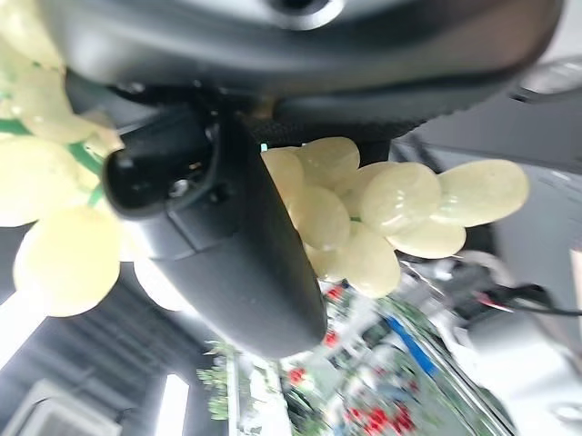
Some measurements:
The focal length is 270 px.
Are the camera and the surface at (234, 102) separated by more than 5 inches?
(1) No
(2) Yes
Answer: (1) No
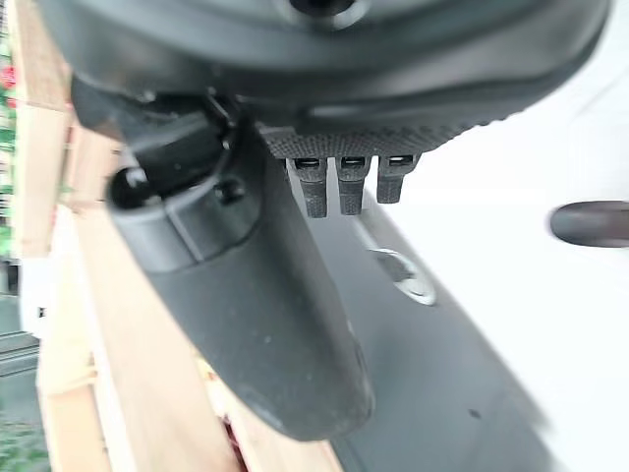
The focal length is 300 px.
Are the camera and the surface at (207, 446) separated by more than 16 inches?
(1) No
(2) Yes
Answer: (1) No
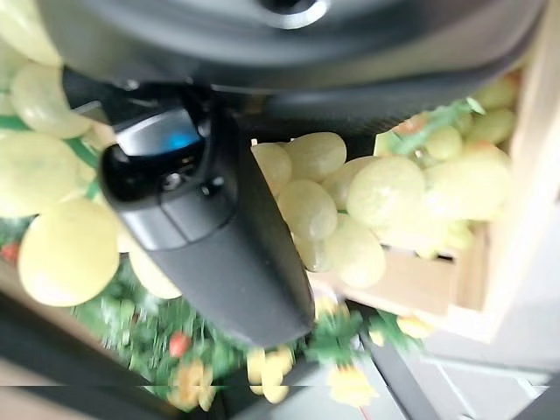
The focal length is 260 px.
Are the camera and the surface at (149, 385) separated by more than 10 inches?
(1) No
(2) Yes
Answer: (1) No
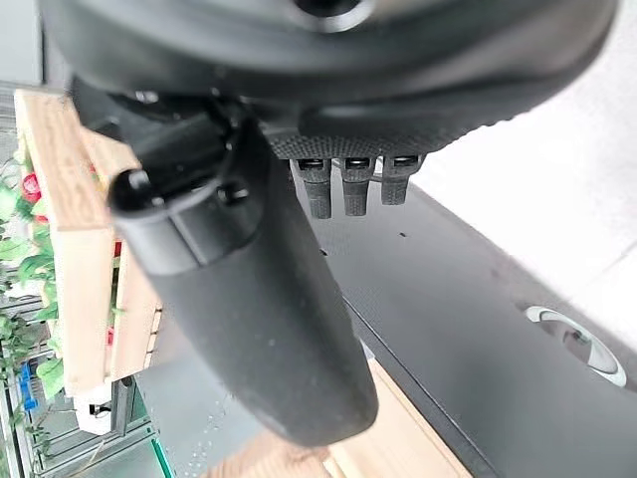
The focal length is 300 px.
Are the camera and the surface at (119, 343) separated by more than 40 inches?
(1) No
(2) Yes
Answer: (1) No
